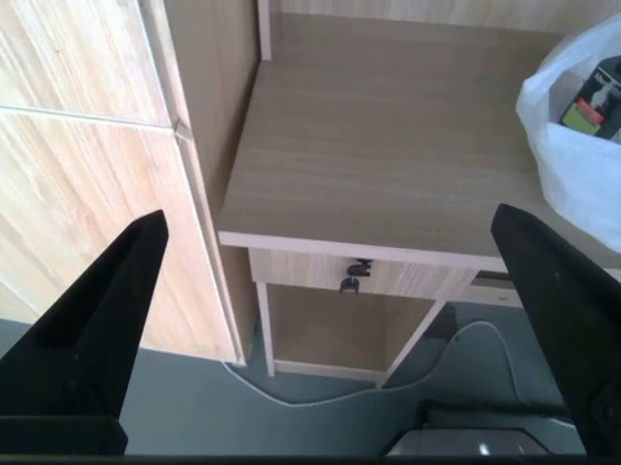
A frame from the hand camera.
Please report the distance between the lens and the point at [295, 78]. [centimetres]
That's 65.3 centimetres.
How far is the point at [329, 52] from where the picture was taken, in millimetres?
About 696 millimetres.
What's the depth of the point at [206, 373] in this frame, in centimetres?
Around 109.0 centimetres.
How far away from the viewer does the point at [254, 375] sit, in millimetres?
It's roughly 1096 millimetres from the lens.
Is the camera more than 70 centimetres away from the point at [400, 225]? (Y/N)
N.
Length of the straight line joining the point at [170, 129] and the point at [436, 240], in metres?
Approximately 0.312 metres.
